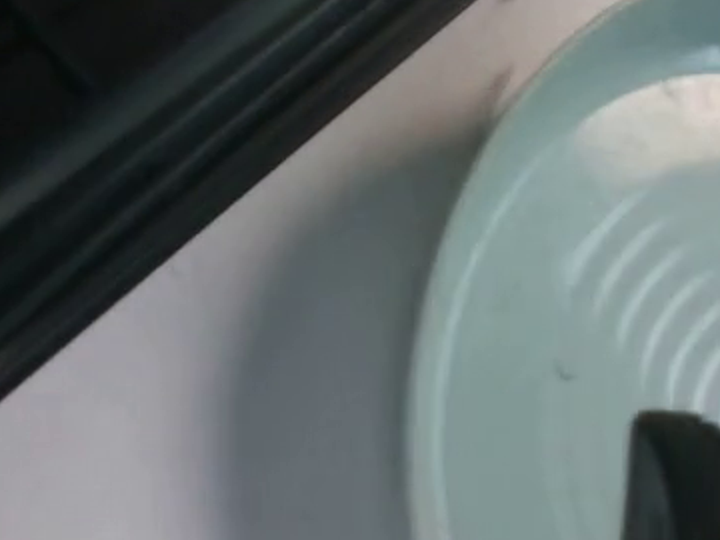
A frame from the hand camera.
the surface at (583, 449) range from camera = 0.244 m.
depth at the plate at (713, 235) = 0.267 m.
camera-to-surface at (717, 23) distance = 0.271 m.
